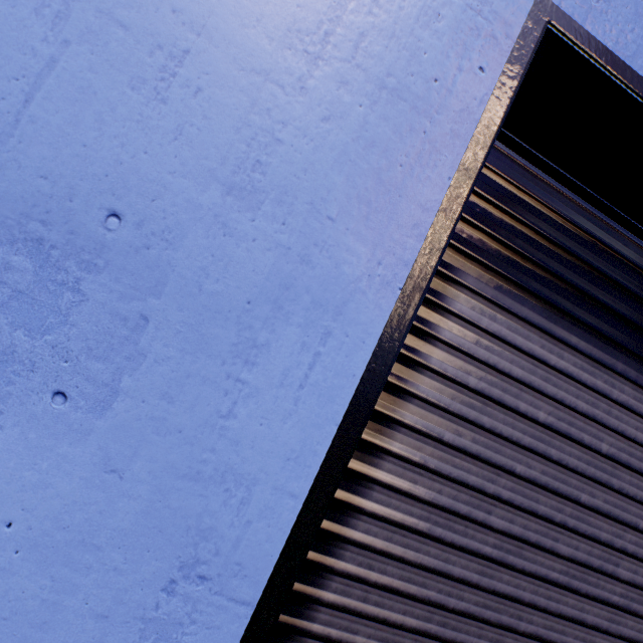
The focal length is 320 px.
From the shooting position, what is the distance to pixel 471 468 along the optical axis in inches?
58.5

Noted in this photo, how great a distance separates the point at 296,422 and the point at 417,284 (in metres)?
0.58

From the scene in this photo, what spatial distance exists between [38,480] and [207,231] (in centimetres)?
80

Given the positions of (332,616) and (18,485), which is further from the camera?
(332,616)

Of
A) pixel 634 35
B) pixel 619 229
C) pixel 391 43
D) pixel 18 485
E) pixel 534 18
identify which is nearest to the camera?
pixel 18 485

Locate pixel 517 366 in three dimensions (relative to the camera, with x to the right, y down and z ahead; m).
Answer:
(0.93, 0.21, 1.53)

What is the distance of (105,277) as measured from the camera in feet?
2.85

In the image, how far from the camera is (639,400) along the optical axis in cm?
168

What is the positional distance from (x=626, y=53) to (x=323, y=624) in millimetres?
2551

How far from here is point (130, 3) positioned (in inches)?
34.2

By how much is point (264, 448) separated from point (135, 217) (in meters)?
0.75

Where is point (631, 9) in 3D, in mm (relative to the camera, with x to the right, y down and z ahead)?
(1160, -1167, 1203)

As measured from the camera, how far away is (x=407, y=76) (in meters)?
1.03

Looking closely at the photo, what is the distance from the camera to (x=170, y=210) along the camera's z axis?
0.90m

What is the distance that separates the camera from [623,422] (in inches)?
65.3

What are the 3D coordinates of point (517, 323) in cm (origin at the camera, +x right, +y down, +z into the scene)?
(93, 1, 152)

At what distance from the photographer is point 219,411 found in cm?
94

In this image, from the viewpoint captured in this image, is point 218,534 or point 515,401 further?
point 515,401

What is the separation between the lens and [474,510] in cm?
149

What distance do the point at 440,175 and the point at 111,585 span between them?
1.56m

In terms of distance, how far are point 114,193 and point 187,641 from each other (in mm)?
1285

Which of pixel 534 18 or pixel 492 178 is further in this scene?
pixel 492 178

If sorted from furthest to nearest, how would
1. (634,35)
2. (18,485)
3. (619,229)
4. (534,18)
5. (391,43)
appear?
(619,229) → (634,35) → (534,18) → (391,43) → (18,485)
